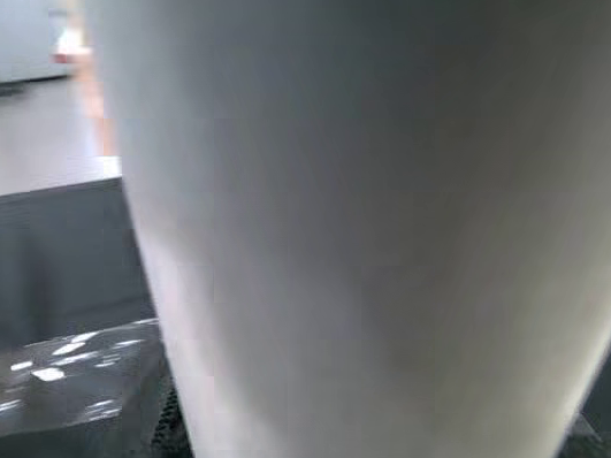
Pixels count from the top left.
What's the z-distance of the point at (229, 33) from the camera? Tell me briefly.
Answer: 1.5 in, roughly.
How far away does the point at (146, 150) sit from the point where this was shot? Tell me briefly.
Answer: About 1.8 in from the camera.
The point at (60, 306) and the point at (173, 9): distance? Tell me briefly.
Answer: They're about 12.8 in apart.
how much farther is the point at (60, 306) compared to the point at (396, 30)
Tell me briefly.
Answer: Estimated 10.8 in.
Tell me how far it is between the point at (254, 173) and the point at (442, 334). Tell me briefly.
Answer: I get 1.0 in.
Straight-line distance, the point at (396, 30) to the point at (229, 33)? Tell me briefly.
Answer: Roughly 0.5 in.
